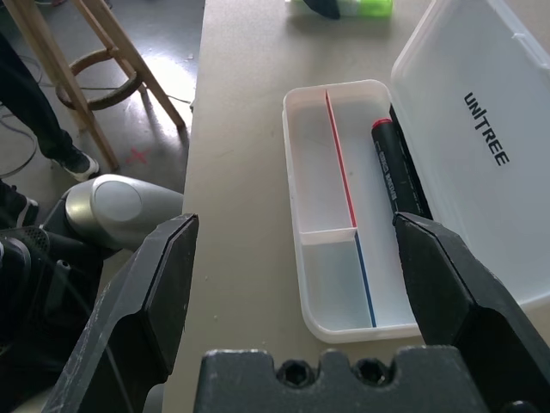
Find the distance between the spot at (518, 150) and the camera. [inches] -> About 6 inches
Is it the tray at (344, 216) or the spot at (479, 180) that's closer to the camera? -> The spot at (479, 180)
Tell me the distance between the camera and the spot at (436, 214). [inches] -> About 8 inches
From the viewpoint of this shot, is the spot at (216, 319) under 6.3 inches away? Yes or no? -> No
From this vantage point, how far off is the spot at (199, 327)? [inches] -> About 8 inches
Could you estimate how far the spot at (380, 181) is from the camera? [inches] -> About 9 inches
